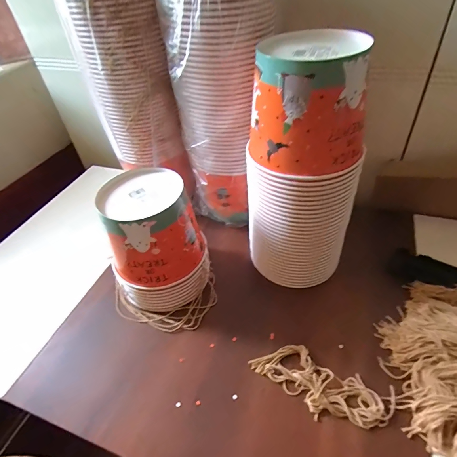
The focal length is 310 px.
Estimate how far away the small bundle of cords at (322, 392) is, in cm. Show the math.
Opposite edges: (249, 360), (388, 423)
True size ≈ 20.7 cm
Size in pixels = √((388 − 249)² + (423 − 360)²) = 153 px
Depth = focal length × true size / size in pixels = 310 × 20.7 / 153 = 41.9 cm
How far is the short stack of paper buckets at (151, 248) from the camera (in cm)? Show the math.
Opposite edges: (135, 169), (174, 310)
True size ≈ 24.2 cm
Size in pixels = √((174 − 135)² + (310 − 169)²) = 146 px
Depth = focal length × true size / size in pixels = 310 × 24.2 / 146 = 51.4 cm
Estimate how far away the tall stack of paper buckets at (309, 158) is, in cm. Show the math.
Opposite edges: (316, 29), (293, 288)
True size ≈ 39.0 cm
Size in pixels = √((316 − 293)² + (288 − 29)²) = 260 px
Depth = focal length × true size / size in pixels = 310 × 39.0 / 260 = 46.5 cm
